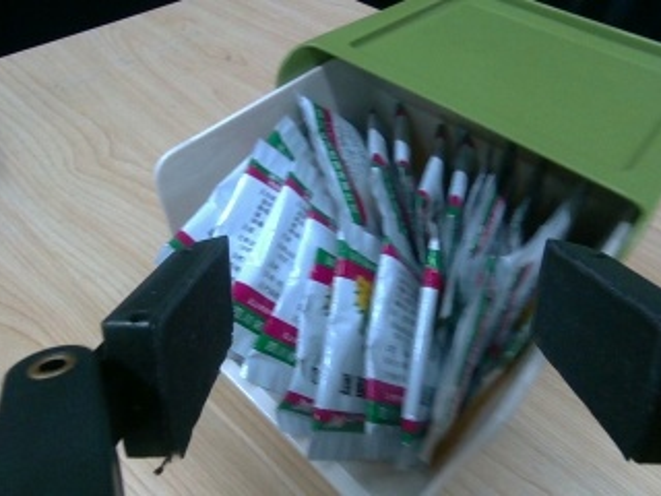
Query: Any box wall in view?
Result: yep
